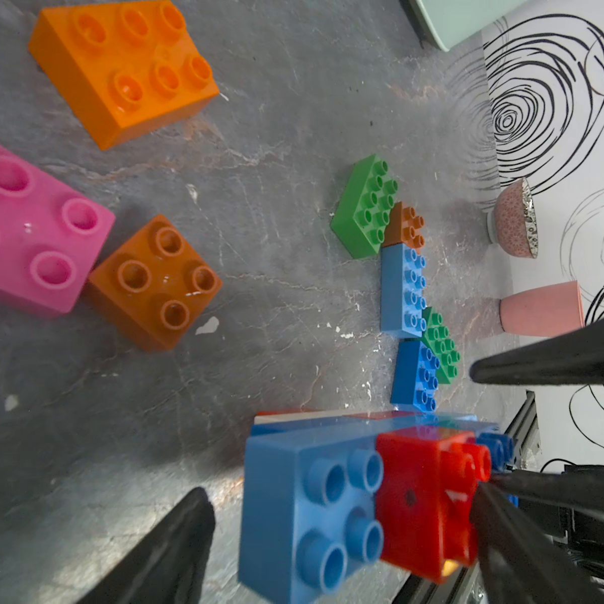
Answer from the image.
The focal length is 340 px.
Is it wrong to say the blue brick at (x=404, y=282) isn't to the right of the pink brick at (x=8, y=237)? -> Yes.
To approach the green brick at (x=360, y=221) from the side away from the pink brick at (x=8, y=237), do I come in from the right or left, in the camera view? -> Right.
Suppose a depth sensor's output is colored so far things are bright and near things are dark. Which of the pink brick at (x=8, y=237) or the blue brick at (x=404, y=282) shows up brighter? -> The blue brick.
Of two statements, 'the blue brick at (x=404, y=282) is left of the centre' and 'the blue brick at (x=404, y=282) is right of the centre', which is true, the second or the first? -> The second.
Which of the pink brick at (x=8, y=237) or the green brick at (x=360, y=221) could the wrist camera touch with a longer straight move? -> The green brick.
